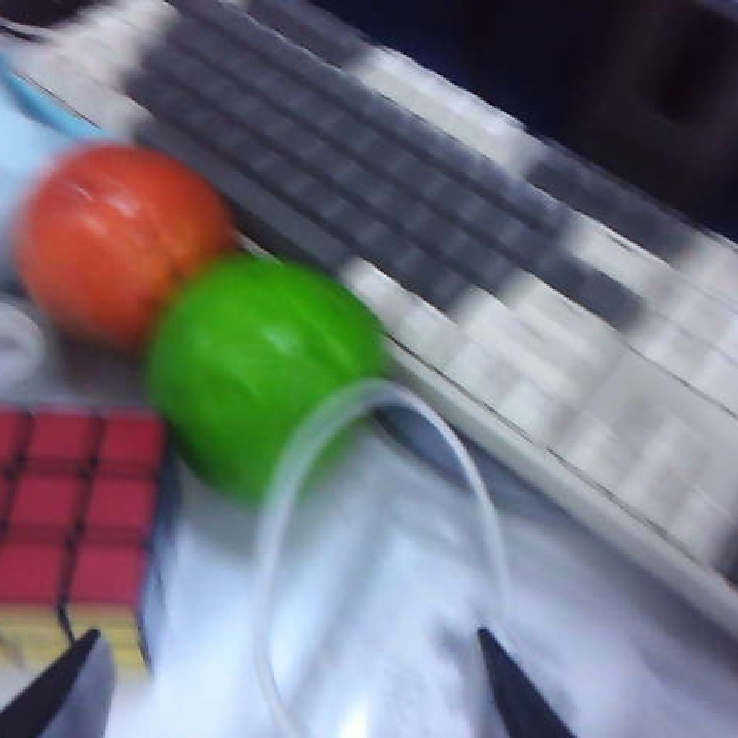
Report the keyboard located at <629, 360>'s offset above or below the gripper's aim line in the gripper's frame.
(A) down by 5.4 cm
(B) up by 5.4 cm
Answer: A
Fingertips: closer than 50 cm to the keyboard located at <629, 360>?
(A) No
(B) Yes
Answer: B
